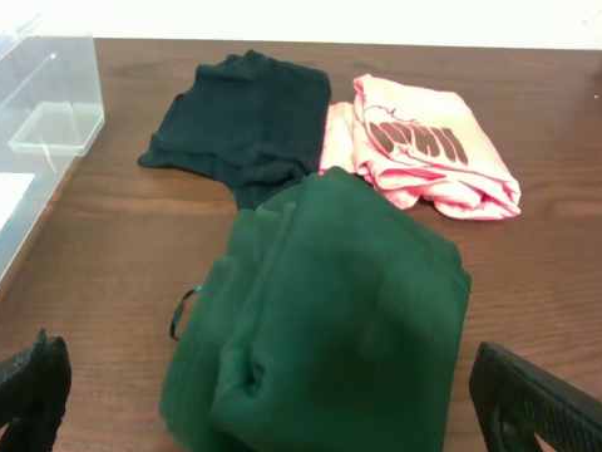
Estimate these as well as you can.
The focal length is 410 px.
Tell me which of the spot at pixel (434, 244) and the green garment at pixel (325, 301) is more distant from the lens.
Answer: The spot at pixel (434, 244) is further away.
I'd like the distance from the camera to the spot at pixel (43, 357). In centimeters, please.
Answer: The spot at pixel (43, 357) sits about 8.2 centimeters away.
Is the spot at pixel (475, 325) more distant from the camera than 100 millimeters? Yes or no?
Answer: yes
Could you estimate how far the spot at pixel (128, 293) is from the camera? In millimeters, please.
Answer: The depth is 258 millimeters.
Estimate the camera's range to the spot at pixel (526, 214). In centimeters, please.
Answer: Its depth is about 35.0 centimeters.
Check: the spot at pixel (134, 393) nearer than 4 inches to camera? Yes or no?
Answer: no
